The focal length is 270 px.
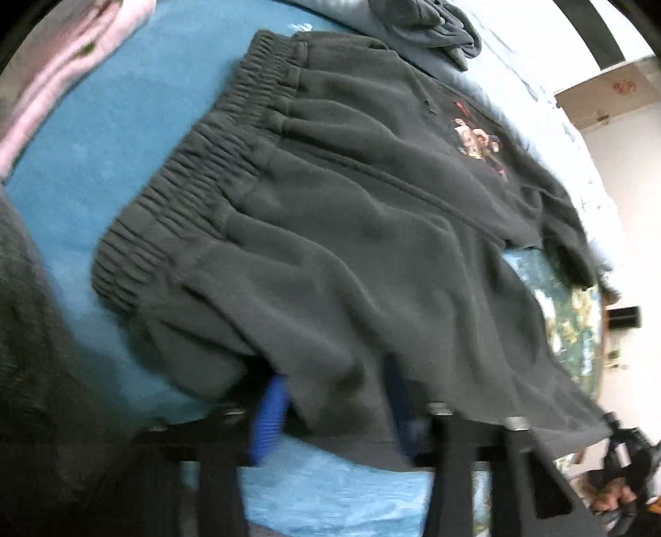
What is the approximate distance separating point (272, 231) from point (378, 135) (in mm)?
97

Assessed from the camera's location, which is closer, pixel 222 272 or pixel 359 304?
pixel 222 272

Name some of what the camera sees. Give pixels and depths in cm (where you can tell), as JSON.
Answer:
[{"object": "dark grey sweatshirt", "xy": [350, 209], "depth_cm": 14.4}, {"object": "blue cover", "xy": [114, 126]}, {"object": "ribbed hem", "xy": [188, 187]}]

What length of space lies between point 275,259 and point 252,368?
5.2 cm

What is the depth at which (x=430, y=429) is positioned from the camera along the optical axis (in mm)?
65

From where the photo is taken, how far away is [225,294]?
10.5 centimetres

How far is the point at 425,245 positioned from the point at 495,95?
0.35 m

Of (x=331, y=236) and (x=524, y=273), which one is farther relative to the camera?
(x=524, y=273)

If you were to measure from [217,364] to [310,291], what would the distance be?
0.181 feet

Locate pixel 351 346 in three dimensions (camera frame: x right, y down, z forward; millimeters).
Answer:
(11, 39, 128)

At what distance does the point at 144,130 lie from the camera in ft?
0.43

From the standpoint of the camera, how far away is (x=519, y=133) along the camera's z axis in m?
0.30

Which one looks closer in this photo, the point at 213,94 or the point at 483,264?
the point at 213,94

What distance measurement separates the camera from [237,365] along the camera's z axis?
0.353 feet

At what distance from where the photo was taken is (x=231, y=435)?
0.198 ft

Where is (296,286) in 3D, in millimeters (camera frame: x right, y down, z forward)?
(-16, 8, 122)

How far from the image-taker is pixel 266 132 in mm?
152

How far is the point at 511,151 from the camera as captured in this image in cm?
27.9
